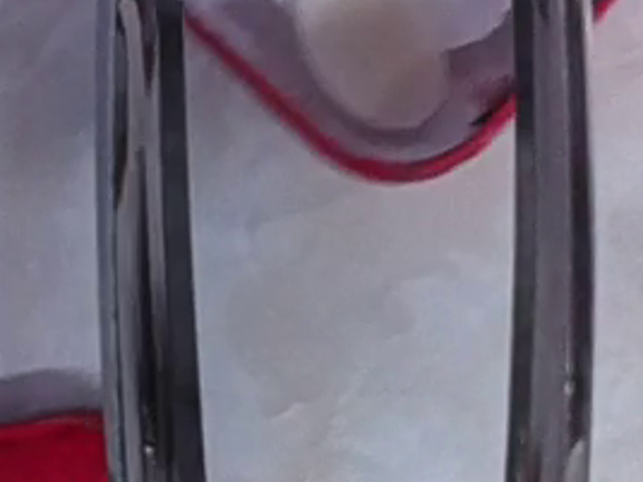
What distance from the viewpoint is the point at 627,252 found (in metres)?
0.198

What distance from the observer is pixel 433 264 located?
7.90 inches

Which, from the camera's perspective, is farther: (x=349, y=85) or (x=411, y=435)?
(x=411, y=435)

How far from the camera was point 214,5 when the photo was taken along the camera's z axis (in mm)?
178

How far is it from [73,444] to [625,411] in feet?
0.458

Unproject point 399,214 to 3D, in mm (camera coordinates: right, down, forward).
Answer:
(18, -6, 200)

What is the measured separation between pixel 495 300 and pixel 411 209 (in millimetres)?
30

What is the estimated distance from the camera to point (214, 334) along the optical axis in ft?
0.671

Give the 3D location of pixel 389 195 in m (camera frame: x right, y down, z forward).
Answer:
(0.016, -0.011, 0.200)

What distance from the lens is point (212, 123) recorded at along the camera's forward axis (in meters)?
0.200

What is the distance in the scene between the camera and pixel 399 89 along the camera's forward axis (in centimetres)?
18.0

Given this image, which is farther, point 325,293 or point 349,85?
point 325,293

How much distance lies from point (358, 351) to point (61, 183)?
0.084 m

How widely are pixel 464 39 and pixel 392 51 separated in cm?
1.6

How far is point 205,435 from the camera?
207 mm

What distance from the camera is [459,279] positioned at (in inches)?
7.91
